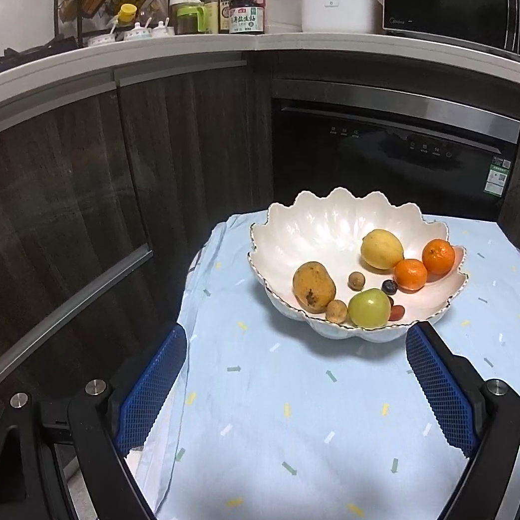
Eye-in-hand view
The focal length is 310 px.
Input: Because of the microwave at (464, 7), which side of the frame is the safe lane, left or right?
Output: Left.
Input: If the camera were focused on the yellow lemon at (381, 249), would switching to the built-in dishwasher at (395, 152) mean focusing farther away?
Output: Yes.
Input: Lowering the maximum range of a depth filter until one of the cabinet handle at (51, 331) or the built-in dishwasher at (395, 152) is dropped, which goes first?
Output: The built-in dishwasher.
